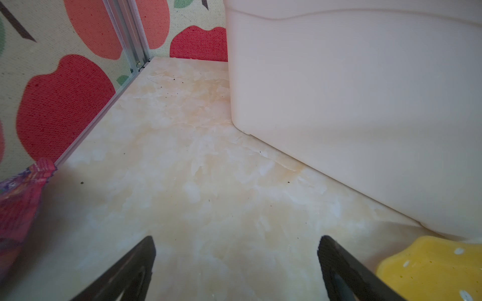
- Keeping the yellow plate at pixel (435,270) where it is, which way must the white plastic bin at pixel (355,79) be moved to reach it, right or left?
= right
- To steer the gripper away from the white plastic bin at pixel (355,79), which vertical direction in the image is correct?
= down
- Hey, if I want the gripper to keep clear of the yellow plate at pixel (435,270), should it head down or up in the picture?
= up
